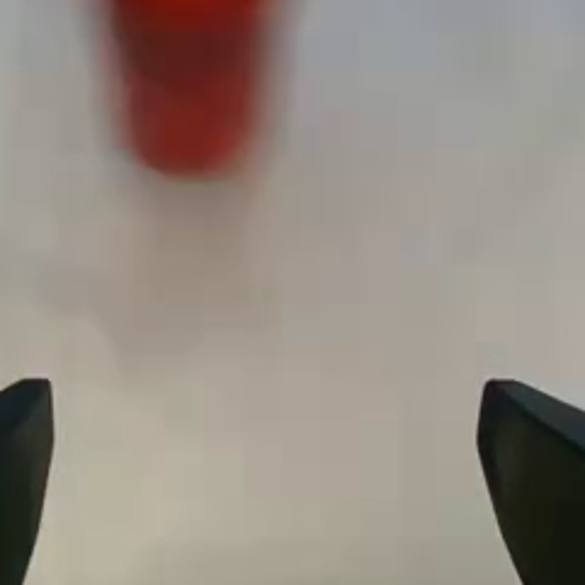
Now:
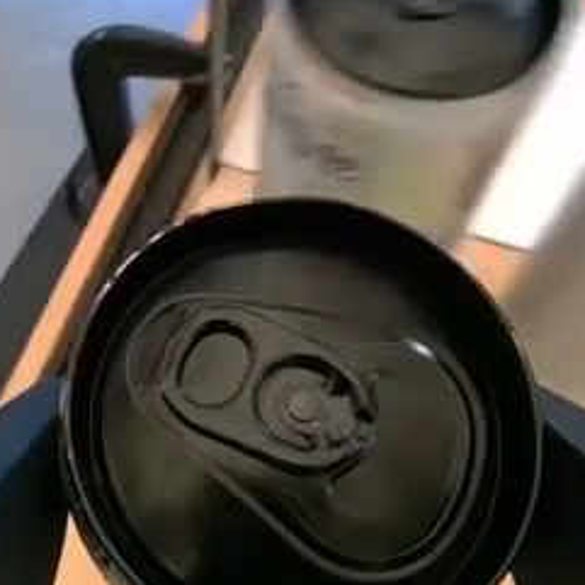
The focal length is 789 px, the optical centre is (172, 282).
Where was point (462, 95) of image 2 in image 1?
out of view
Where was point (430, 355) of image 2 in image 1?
moved
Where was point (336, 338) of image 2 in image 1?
moved
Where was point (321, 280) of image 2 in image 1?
out of view
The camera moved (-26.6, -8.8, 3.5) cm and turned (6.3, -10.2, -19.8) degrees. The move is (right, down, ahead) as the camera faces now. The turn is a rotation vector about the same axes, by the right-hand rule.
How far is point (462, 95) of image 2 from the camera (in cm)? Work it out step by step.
In image 1: out of view, so can't triangulate
Depth by eye ≈ 14.0 cm
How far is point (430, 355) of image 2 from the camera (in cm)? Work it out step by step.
In image 1: it moved, so can't triangulate
Depth by eye ≈ 8.9 cm
